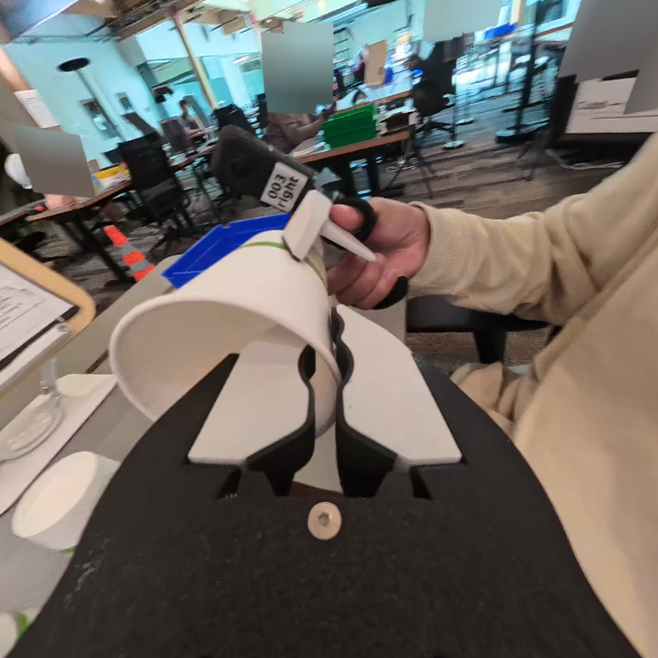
1. Pixel (33, 235) is how far from the camera (mm)?
3637 mm
2. How far does pixel (541, 99) sit from pixel (259, 177) (mm)?
4944 mm
3. I need to know: is pixel (541, 99) nearer the camera than pixel (51, 553) is?
no
4. How far away does pixel (149, 181) sit from the point where this was shot (mm)?
2573 mm
5. Estimate the true distance between pixel (15, 338) and pixel (33, 235). I need it in mm.
4943 mm
6. I want the one farther from the camera, pixel (259, 177) or pixel (43, 444).
pixel (43, 444)
7. Please tell me the depth of pixel (15, 338) as seen from the camera. I need it in mm.
362 mm
8. How far would I have to move to get from pixel (149, 181) to pixel (43, 444) in a straight line (mm)?
2934 mm
